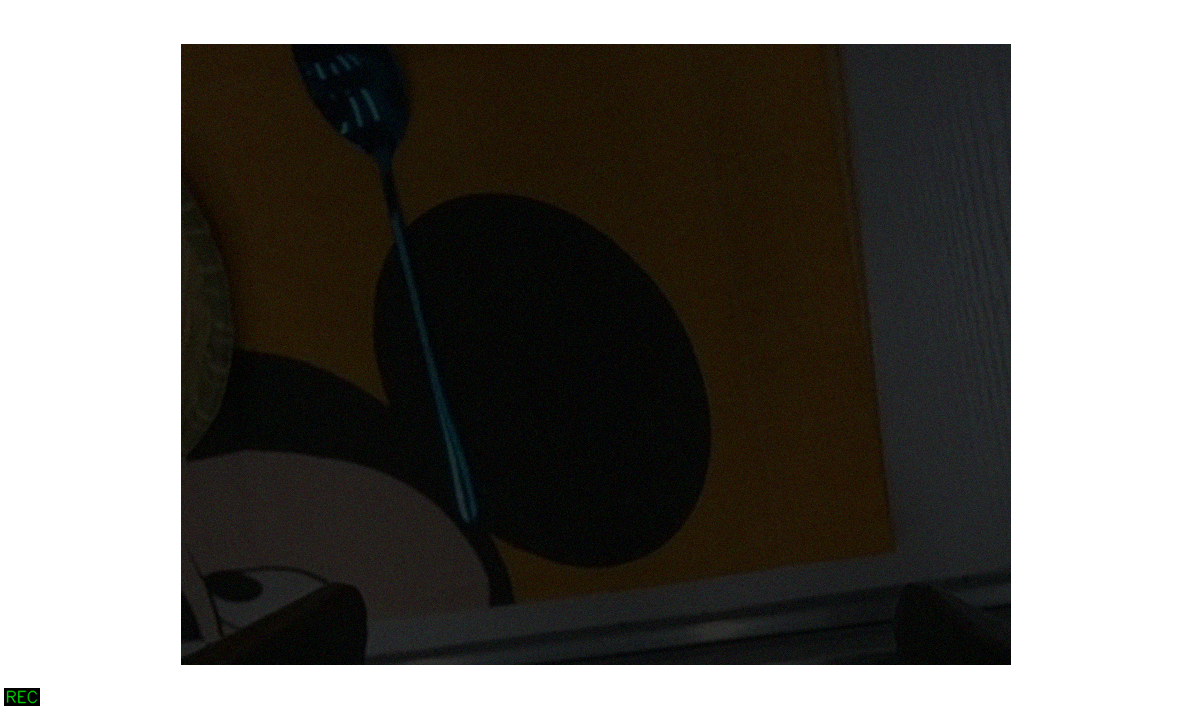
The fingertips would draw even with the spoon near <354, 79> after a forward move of 23.8 centimeters.
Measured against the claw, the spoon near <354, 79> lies left.
